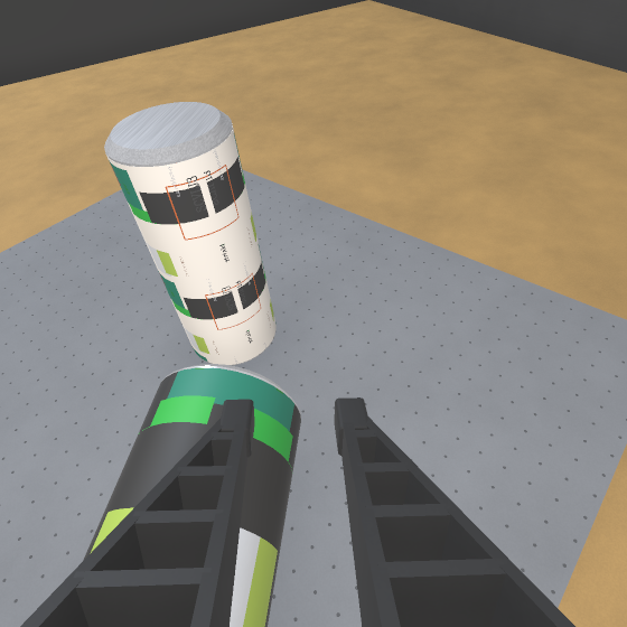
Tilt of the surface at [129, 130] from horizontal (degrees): 0 degrees
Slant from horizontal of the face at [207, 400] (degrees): 4 degrees
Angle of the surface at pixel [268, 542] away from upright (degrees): 18 degrees
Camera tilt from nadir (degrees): 44 degrees
